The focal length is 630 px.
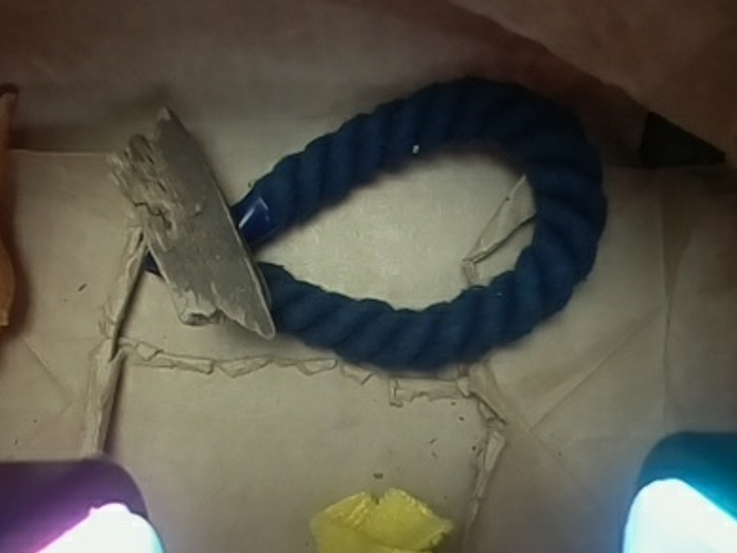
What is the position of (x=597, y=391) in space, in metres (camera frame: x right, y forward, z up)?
(0.062, 0.169, -0.031)

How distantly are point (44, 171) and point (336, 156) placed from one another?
8.7 centimetres

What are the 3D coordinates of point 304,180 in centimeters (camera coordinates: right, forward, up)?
(-1.7, 16.7, 2.5)

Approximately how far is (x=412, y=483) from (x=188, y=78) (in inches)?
4.98

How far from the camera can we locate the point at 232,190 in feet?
0.576

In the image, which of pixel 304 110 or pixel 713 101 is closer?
pixel 713 101

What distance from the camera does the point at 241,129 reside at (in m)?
0.177

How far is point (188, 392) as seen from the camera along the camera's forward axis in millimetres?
172

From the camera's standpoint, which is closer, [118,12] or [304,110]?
[118,12]

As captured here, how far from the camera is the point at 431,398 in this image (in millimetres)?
171

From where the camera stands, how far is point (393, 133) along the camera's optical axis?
0.167 meters

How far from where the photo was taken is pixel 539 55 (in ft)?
0.509

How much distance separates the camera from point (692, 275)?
0.165 metres

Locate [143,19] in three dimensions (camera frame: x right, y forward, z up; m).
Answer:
(-0.055, 0.149, 0.063)

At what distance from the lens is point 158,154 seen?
158mm

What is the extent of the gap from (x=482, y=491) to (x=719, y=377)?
69mm

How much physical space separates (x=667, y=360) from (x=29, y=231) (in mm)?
183

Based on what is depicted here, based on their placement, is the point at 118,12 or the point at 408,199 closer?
the point at 118,12

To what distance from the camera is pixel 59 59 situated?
160 mm

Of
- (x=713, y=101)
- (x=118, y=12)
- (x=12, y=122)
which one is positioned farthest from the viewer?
(x=12, y=122)

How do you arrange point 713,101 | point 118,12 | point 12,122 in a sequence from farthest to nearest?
1. point 12,122
2. point 118,12
3. point 713,101

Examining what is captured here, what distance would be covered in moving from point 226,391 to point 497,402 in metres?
0.074

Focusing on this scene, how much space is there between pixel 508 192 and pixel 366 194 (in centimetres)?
4.0
